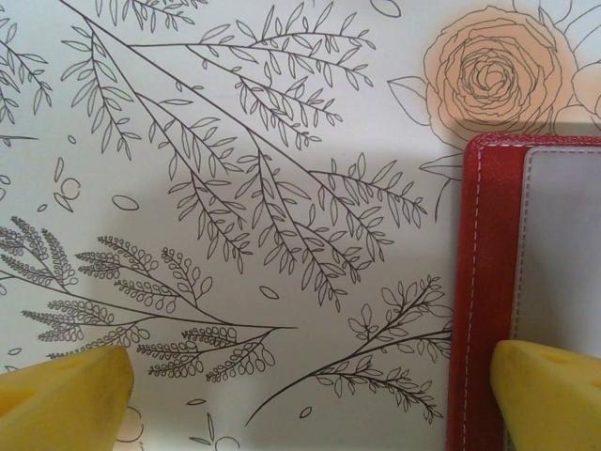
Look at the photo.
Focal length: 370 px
<question>From the camera, how far is the point at (x=367, y=76)? Use a full sentence.</question>
<answer>The point at (x=367, y=76) sits 10.0 centimeters from the camera.</answer>
<question>From the camera, how far is the point at (x=167, y=258)? Use a full sentence.</question>
<answer>The point at (x=167, y=258) sits 10.1 centimeters from the camera.</answer>
<question>From the camera, how far is the point at (x=48, y=213)? Use a full sentence.</question>
<answer>The point at (x=48, y=213) sits 10.3 centimeters from the camera.</answer>
<question>From the camera, how far is the point at (x=547, y=203)? Use a full sentence.</question>
<answer>The point at (x=547, y=203) sits 9.1 centimeters from the camera.</answer>
<question>From the camera, how far is the point at (x=467, y=372)? Use a full sentence.</question>
<answer>The point at (x=467, y=372) sits 9.5 centimeters from the camera.</answer>
<question>From the camera, how far is the point at (x=81, y=381)? Use a full sentence.</question>
<answer>The point at (x=81, y=381) sits 7.5 centimeters from the camera.</answer>
<question>What is the distance between the camera and the point at (x=279, y=348)? Use a full sentence.</question>
<answer>In camera coordinates, the point at (x=279, y=348) has a depth of 9.9 centimeters.</answer>
